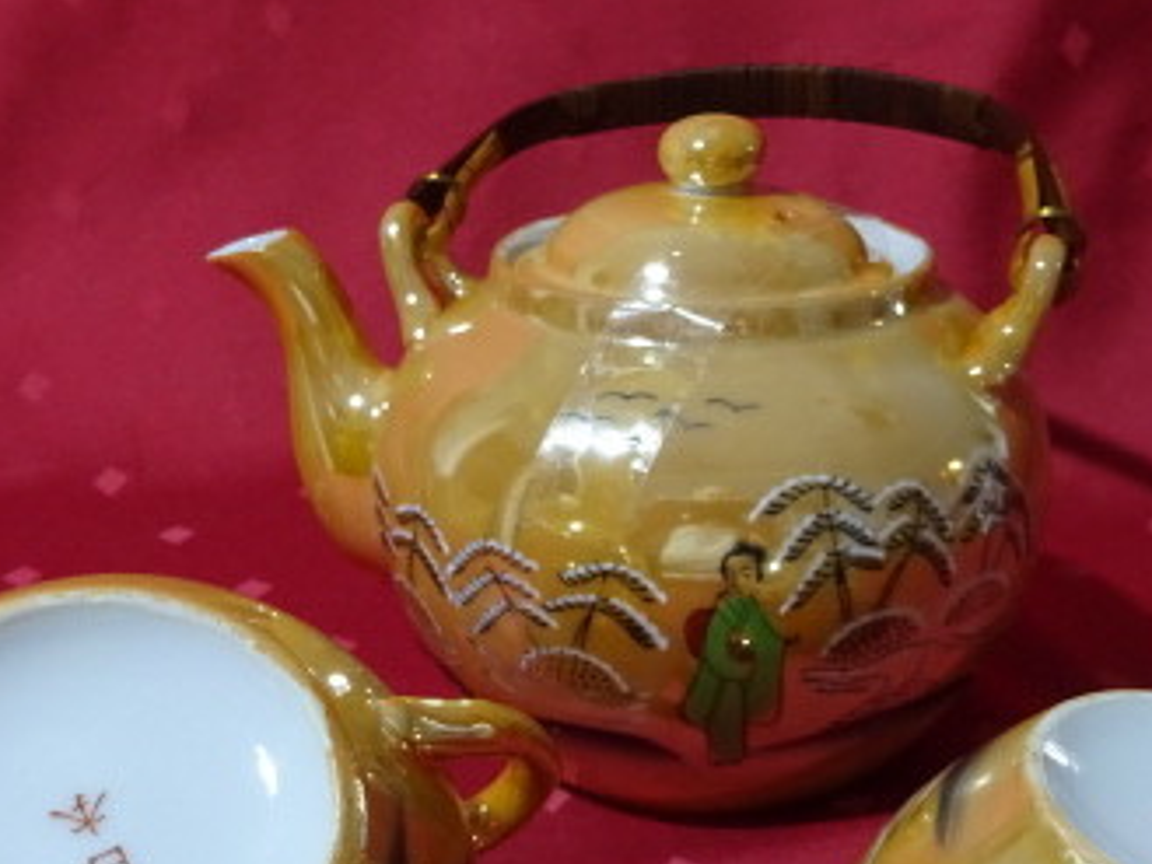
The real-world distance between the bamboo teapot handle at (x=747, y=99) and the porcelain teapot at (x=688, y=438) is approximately 11.0cm.
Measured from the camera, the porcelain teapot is 39.1cm away.
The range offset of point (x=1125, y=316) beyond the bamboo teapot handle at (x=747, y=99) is 14.8cm.
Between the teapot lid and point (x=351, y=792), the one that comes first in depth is point (x=351, y=792).
